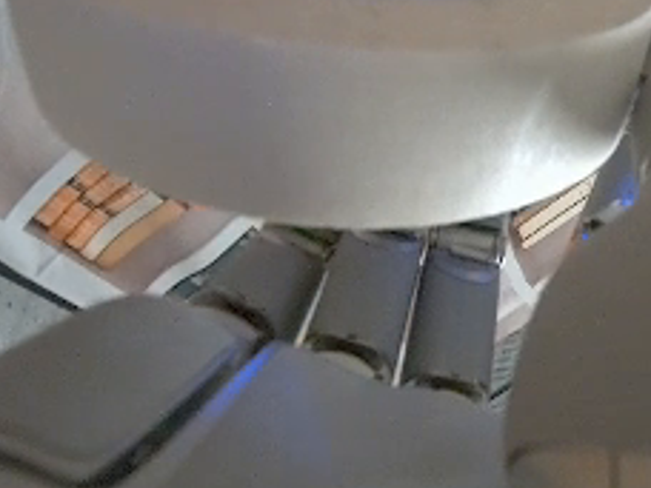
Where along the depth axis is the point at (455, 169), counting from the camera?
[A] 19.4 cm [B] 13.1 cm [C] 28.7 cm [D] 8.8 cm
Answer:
[D]
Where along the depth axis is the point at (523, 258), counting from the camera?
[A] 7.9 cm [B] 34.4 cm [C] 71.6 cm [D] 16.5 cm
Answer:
[C]
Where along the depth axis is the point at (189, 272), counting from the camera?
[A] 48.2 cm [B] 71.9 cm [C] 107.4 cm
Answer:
[B]
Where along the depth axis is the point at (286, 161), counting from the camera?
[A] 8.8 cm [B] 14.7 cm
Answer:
[A]
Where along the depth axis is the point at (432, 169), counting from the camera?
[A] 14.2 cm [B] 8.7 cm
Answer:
[B]
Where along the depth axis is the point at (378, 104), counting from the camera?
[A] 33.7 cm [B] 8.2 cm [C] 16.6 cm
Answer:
[B]
